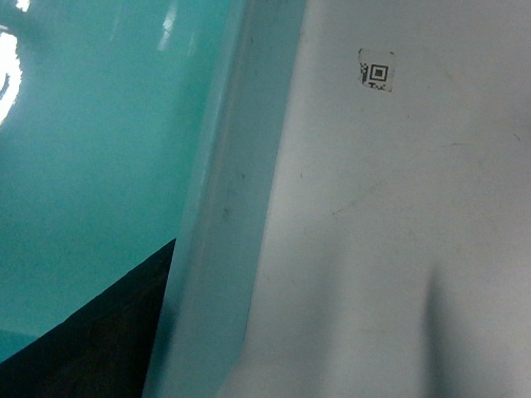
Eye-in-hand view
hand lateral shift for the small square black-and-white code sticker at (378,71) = 1.1 cm to the right
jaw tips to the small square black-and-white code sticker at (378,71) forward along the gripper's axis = 10.6 cm
